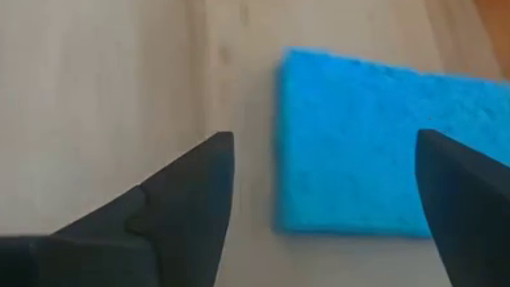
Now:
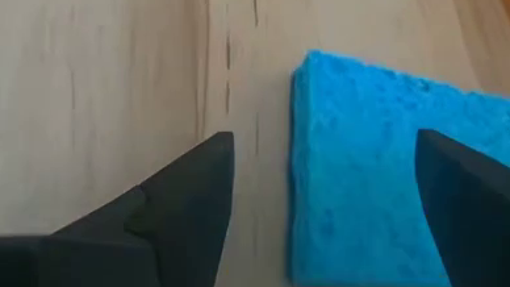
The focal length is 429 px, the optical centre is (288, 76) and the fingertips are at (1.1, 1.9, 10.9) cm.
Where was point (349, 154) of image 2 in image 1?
[323, 130]
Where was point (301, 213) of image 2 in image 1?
[285, 176]
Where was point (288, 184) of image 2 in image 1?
[274, 154]
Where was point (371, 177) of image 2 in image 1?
[341, 147]
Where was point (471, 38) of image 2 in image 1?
[438, 26]
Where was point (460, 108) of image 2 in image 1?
[418, 88]
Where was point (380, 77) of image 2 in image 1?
[349, 67]
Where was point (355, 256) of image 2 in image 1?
[332, 209]
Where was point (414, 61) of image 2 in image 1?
[386, 51]
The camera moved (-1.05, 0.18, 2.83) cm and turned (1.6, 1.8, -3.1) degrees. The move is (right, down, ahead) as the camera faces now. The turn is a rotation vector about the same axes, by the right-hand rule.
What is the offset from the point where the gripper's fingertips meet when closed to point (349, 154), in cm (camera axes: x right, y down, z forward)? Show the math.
Match in image 1: (323, 130)
Lens distortion: small
Without the rotation = (323, 130) rotated by (-1.6, -1.8, 3.1) degrees = (306, 144)
Parallax in x = 306 - 349 = -43 px
Pixels from centre = 306 - 288 = 18 px
Depth = (focal length · move right - pixels from centre · move ahead) / parallax = (429 · (-1.05) - 18 · 2.83) / (-43) = (-450.45 - 50.94) / (-43) = -501.39 / (-43) = 11.7 cm
Right of the camera = (x - centre x) · depth / focal length = (349 - 288) · 11.7 / 429 = 1.7 cm
Down from the camera = (y - centre y) · depth / focal length = (154 - 76) · 11.7 / 429 = 2.1 cm
Offset = (right, down, depth) - fingertips = (1.7, 2.1, 11.7) - (1.1, 1.9, 10.9) = (0.6, 0.2, 0.8) cm
Between the fingers? maybe
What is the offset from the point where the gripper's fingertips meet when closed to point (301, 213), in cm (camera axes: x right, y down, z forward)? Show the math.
Match in image 1: (285, 176)
Lens distortion: small
Without the rotation = (285, 176) rotated by (-1.6, -1.8, 3.1) degrees = (266, 188)
Parallax in x = 266 - 301 = -35 px
Pixels from centre = 266 - 288 = -22 px
Depth = (focal length · move right - pixels from centre · move ahead) / parallax = (429 · (-1.05) - (-22) · 2.83) / (-35) = (-450.45 - (-62.26)) / (-35) = -388.19 / (-35) = 11.1 cm
Right of the camera = (x - centre x) · depth / focal length = (301 - 288) · 11.1 / 429 = 0.3 cm
Down from the camera = (y - centre y) · depth / focal length = (213 - 76) · 11.1 / 429 = 3.5 cm
Offset = (right, down, depth) - fingertips = (0.3, 3.5, 11.1) - (1.1, 1.9, 10.9) = (-0.8, 1.6, 0.2) cm
Between the fingers? maybe
